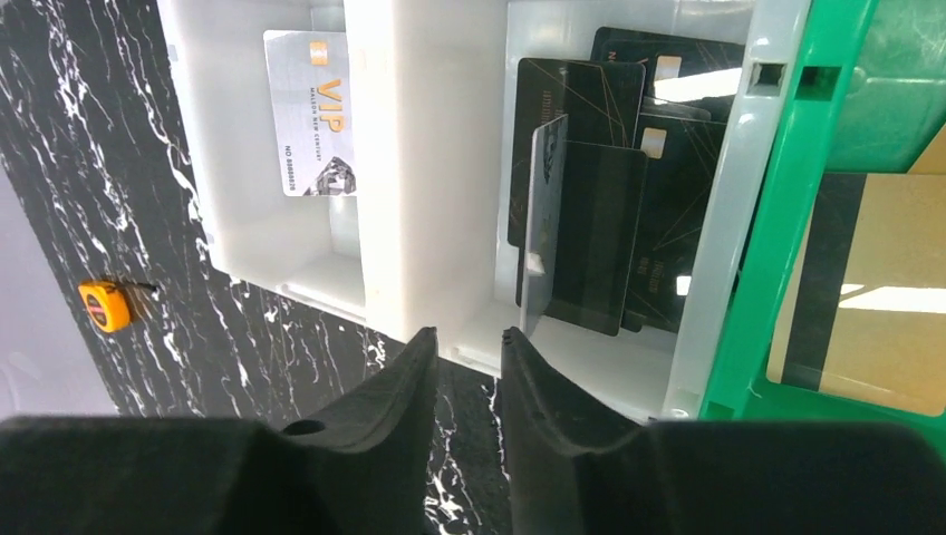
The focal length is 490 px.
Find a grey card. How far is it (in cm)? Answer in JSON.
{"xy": [307, 55], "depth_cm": 24.8}
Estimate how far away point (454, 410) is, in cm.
31.7
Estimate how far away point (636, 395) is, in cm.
19.9
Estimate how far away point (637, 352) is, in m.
0.218
